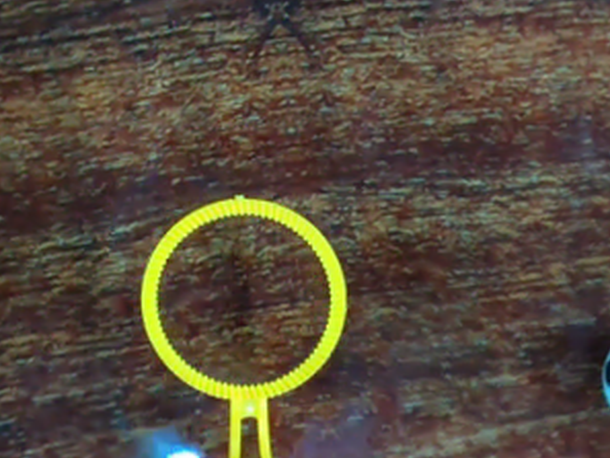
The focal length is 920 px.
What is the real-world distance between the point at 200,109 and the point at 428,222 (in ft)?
0.267

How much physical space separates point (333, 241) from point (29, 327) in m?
0.100

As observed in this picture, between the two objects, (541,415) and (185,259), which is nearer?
(185,259)

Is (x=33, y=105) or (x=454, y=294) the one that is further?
(x=454, y=294)

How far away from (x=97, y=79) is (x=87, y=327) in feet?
0.255

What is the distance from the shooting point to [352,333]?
0.301m

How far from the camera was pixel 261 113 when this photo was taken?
291mm

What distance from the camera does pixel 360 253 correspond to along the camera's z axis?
299 mm

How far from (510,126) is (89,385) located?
15.8cm

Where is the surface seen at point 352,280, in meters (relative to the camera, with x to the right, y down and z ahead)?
(0.015, 0.017, 0.299)

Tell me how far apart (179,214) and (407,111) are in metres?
0.079

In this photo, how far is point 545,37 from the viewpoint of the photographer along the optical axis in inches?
11.82

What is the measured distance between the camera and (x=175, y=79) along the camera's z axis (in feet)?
0.938

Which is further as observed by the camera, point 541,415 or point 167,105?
point 541,415

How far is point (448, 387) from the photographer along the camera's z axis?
0.307 meters

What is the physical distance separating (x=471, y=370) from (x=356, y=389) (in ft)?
0.127

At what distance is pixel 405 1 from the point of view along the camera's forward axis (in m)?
0.293

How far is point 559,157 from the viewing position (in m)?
0.305

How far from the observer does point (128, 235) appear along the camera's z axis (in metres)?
0.288

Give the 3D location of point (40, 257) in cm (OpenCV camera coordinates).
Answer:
(-8.3, 0.9, 28.6)

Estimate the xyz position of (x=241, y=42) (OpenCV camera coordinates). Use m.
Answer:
(-0.020, -0.058, 0.288)
